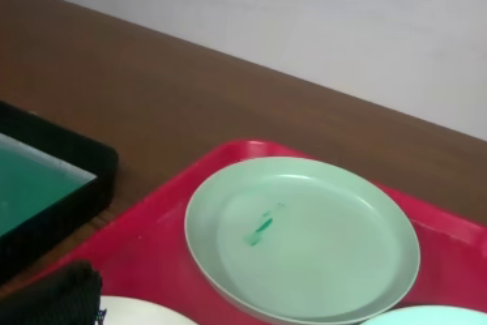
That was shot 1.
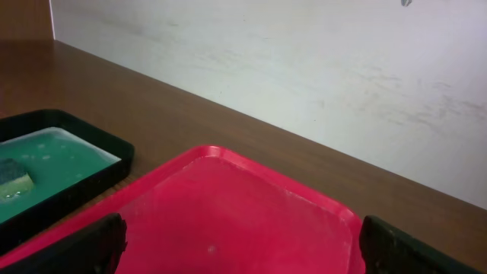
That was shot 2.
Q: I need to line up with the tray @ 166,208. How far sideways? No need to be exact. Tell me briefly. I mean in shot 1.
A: Just about 113 mm to the left.
